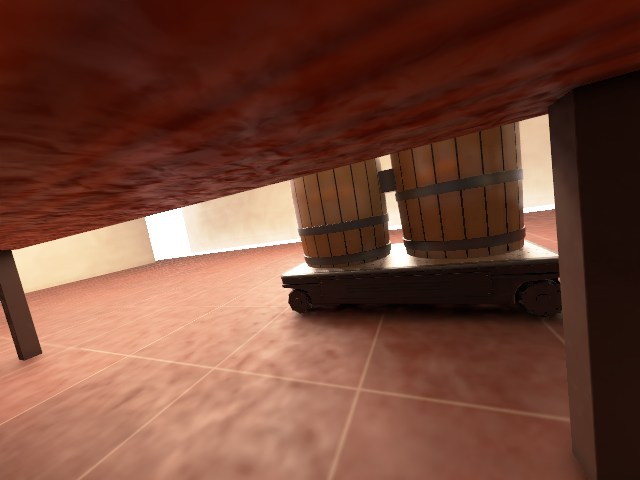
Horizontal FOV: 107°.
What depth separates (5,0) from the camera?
0.225 feet

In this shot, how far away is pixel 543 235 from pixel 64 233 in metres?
2.288

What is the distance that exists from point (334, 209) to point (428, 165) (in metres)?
0.317

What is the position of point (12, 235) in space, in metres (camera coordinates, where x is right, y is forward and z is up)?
(-0.715, 0.550, 0.010)

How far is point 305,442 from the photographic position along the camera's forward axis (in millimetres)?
381

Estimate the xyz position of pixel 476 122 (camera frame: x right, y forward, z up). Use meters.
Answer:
(0.183, 0.276, 0.137)

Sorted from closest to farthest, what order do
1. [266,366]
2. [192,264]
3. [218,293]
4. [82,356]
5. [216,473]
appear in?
[216,473], [266,366], [82,356], [218,293], [192,264]

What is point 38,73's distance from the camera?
0.097 meters

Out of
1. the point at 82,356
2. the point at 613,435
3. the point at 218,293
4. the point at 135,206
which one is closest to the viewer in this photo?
the point at 613,435

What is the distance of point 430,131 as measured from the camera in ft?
0.922

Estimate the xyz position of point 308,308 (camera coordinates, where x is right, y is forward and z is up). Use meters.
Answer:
(-0.045, 0.924, -0.268)

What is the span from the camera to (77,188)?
26.6 cm

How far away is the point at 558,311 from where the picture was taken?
596 mm

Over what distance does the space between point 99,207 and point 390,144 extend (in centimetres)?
47.5

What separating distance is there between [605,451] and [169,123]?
20.15 inches

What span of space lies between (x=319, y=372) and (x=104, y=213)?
0.559m

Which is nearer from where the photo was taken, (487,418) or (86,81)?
(86,81)

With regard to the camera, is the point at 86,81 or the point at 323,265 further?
the point at 323,265

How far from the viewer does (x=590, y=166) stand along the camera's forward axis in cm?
22.2

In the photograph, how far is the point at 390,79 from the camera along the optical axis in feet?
0.487

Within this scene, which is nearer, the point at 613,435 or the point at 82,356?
the point at 613,435

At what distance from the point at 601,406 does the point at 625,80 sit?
1.036 feet

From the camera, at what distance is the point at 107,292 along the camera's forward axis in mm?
2149
